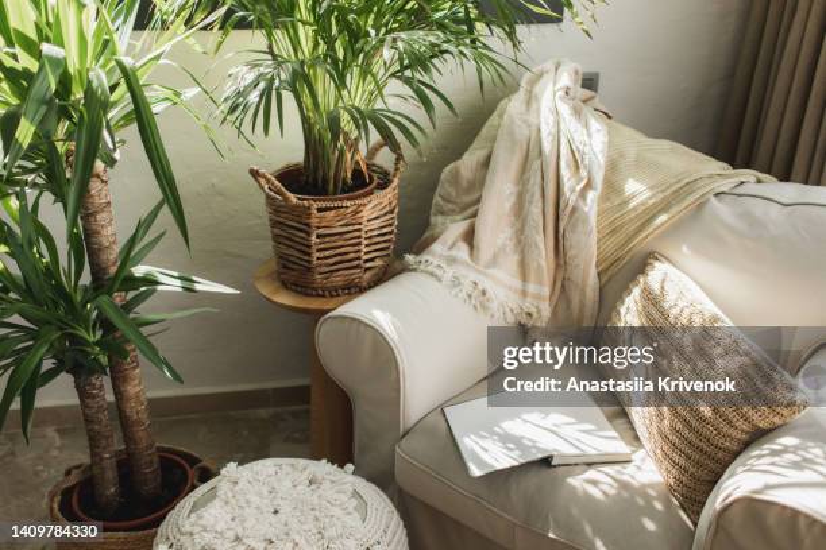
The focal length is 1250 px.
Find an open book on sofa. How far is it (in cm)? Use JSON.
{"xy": [532, 436], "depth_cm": 247.8}
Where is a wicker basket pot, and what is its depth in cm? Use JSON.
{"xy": [332, 231], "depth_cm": 260.7}
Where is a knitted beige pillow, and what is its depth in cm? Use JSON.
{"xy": [693, 417], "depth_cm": 234.2}
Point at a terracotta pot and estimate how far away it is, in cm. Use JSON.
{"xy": [149, 518], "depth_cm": 255.2}
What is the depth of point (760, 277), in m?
2.504
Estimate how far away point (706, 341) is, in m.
2.394
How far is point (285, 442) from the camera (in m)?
3.261
